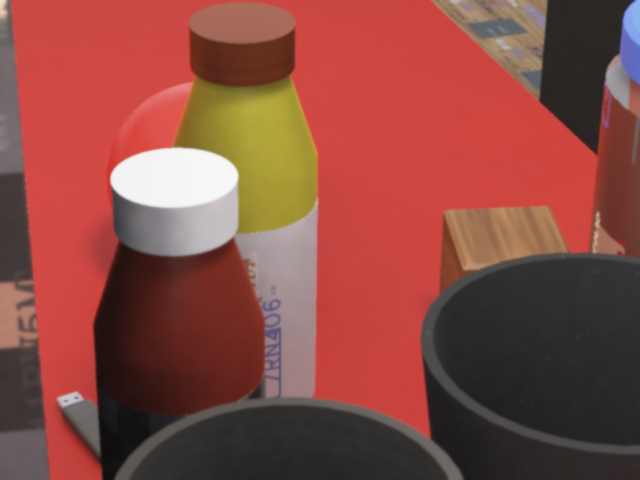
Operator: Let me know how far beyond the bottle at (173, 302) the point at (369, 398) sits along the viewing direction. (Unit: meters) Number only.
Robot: 0.156
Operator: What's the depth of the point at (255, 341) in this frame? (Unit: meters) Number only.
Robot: 0.422
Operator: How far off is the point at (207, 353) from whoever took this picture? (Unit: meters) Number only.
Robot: 0.412
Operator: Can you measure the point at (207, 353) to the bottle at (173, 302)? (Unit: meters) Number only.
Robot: 0.015
